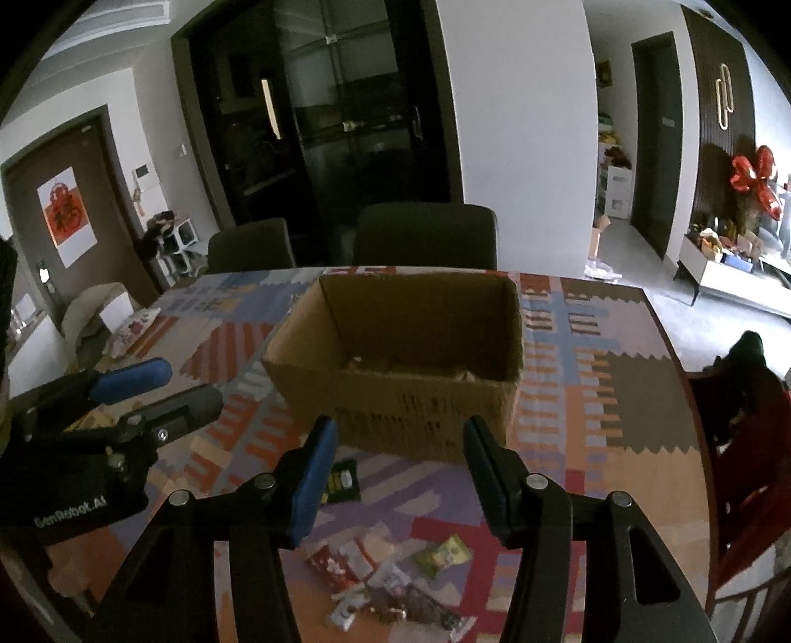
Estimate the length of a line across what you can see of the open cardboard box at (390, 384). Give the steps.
Physical span: about 20.3 cm
Edges: (388, 452), (396, 269)
Span in the image = sqrt((396 - 388)^2 + (452 - 269)^2) = 183 px
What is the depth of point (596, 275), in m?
1.36
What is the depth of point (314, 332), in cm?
35.8
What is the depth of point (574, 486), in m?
0.26
